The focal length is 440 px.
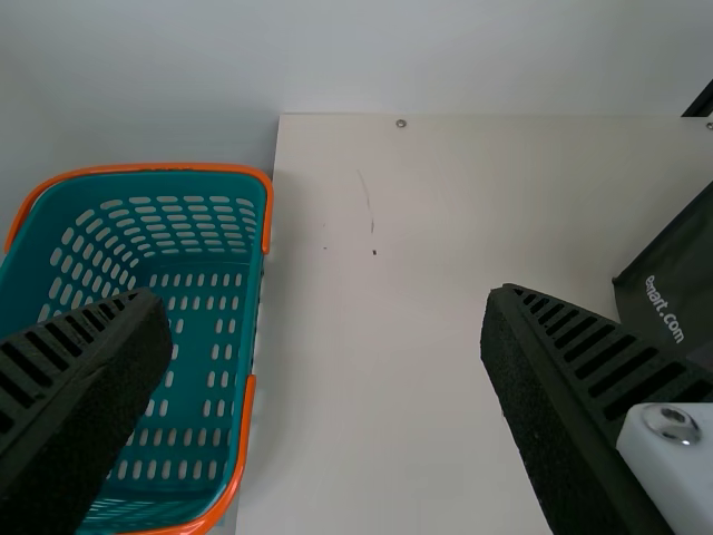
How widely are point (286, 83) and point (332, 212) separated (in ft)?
0.61

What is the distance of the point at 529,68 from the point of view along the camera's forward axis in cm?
54.7

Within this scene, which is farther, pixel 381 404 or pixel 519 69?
pixel 519 69

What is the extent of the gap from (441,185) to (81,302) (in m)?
0.46

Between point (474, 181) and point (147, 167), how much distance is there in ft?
1.31

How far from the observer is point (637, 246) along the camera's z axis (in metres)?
0.51

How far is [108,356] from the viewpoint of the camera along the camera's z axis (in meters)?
0.09

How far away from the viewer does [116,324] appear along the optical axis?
94 mm

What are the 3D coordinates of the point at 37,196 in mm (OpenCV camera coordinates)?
(-345, -69, 465)

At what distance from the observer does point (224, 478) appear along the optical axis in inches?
13.13

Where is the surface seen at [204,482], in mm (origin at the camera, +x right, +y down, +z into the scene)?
(-180, 262, 510)

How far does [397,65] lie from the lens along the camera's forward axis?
1.780ft

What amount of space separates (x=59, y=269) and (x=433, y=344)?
1.392ft

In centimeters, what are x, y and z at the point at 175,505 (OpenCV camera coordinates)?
(-19.0, 25.6, 45.1)

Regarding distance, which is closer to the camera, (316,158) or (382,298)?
(382,298)

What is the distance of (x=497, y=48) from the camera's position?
0.52 m

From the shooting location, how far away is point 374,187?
0.55m

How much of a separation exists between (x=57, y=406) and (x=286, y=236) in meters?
0.44

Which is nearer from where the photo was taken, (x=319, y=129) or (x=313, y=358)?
(x=313, y=358)

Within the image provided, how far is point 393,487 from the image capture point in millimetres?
386

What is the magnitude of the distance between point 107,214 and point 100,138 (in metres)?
0.17
